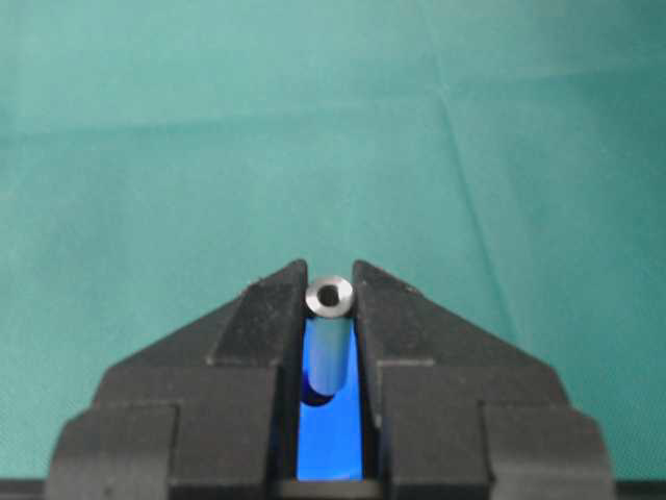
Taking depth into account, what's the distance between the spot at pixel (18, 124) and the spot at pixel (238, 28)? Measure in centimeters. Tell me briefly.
~12.5 cm
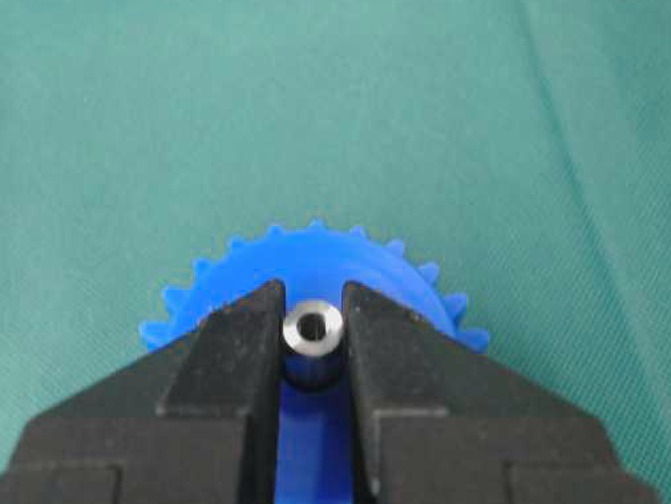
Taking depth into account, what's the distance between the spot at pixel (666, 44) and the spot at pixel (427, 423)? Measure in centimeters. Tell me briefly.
~21.2 cm
